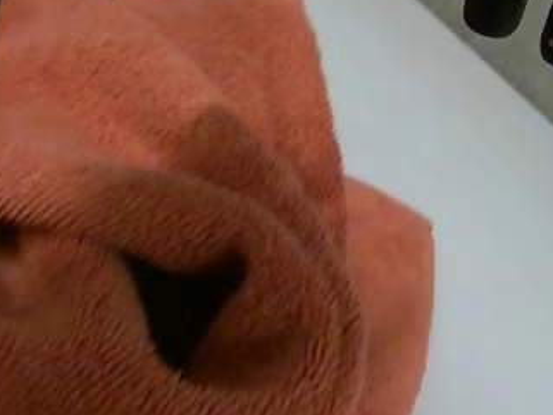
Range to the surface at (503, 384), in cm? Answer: Maybe 32.8 cm.
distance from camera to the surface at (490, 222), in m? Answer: 0.441 m, roughly.
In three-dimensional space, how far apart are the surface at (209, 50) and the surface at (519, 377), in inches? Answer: roughly 8.7 in
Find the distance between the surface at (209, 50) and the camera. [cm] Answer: 27.6 cm, roughly.
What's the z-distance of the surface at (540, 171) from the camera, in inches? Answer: About 22.0 in.
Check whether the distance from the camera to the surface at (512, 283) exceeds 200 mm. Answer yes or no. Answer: Yes
